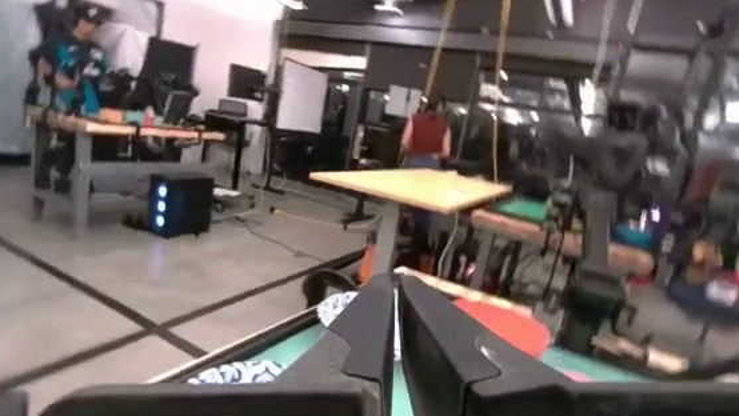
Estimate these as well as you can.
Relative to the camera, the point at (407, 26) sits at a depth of 392.1 cm.
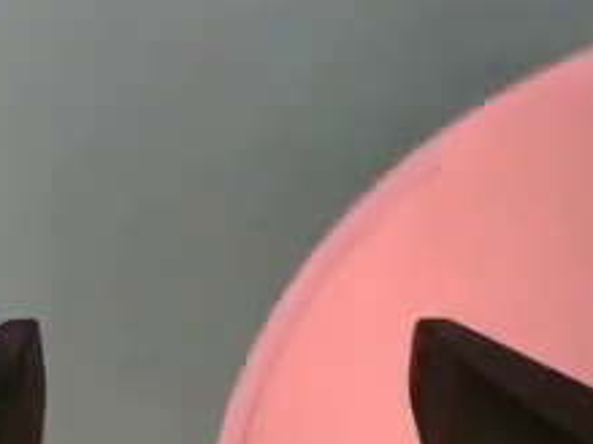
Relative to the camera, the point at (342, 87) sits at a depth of 19.0 cm.
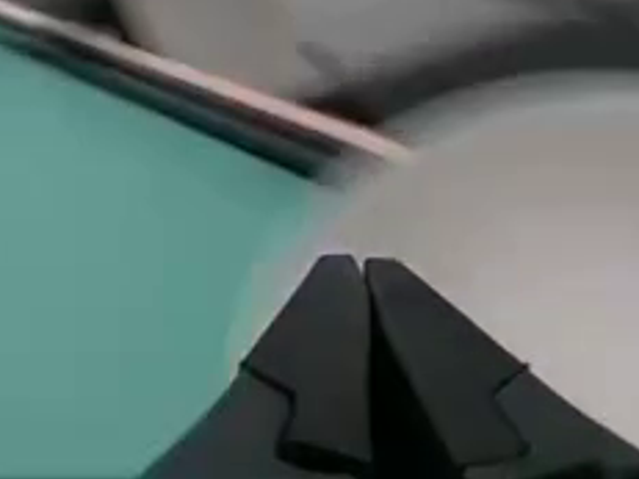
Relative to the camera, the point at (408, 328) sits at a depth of 8.4 cm.
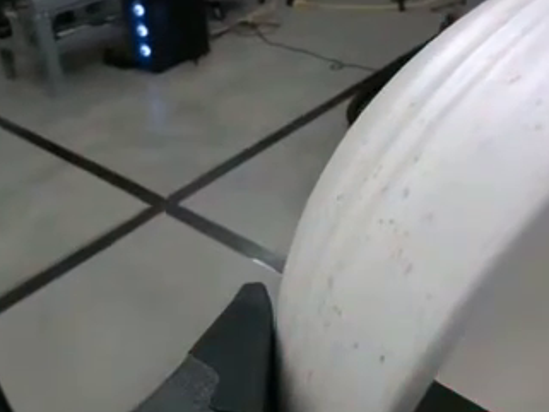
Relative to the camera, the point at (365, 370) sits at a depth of 6.2 cm.
